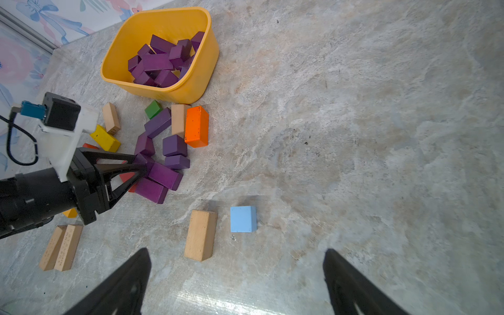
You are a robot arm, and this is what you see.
Prompt: Can you tell me how I should move the hand, sideways, vertically and forward or back, to get to the yellow storage bin located at column 191, row 93, in mm?
Response: Left: 97 millimetres; up: 39 millimetres; forward: 292 millimetres

